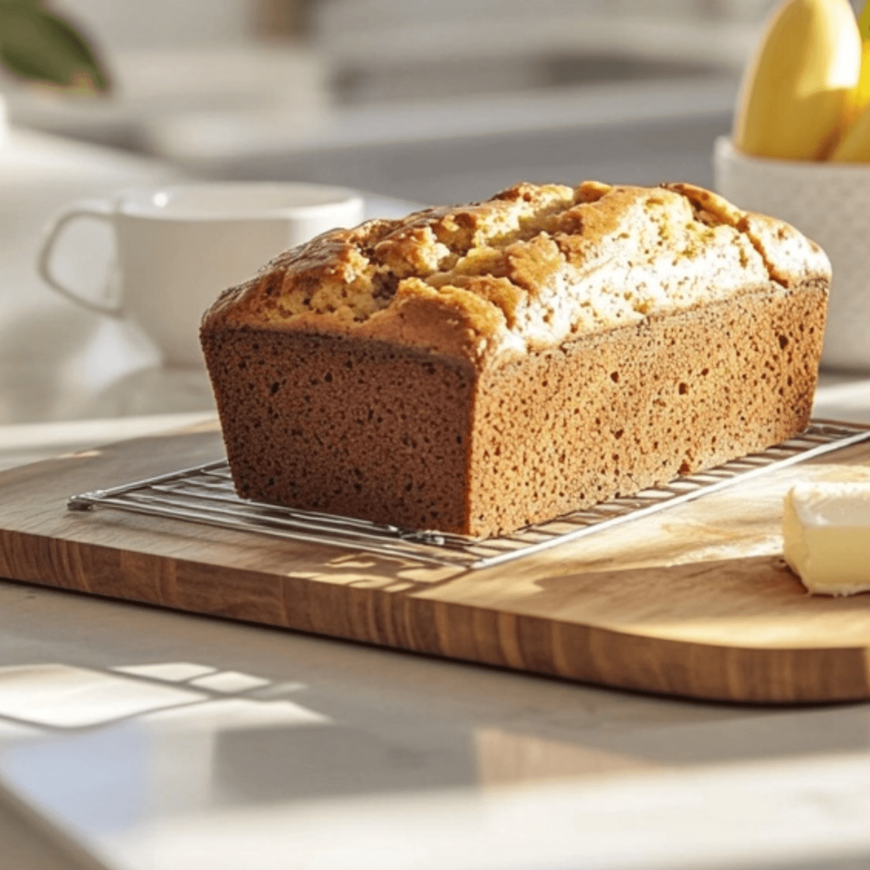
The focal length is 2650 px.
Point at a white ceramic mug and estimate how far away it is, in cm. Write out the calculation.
Position in the image: (195, 248)
Edge pixels: (59, 292), (359, 196)
Size in pixels = sqrt((359 - 59)^2 + (292 - 196)^2) = 315 px
True size ≈ 12.4 cm
Depth = focal length * true size / size in pixels = 2650 * 12.4 / 315 = 104.3 cm
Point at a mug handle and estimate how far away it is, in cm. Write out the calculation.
Position in the image: (51, 240)
Edge pixels: (74, 203), (80, 304)
Size in pixels = sqrt((80 - 74)^2 + (304 - 203)^2) = 101 px
True size ≈ 4.1 cm
Depth = focal length * true size / size in pixels = 2650 * 4.1 / 101 = 107.6 cm
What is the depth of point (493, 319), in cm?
79.8
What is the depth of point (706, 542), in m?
0.80
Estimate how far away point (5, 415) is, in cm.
101.3
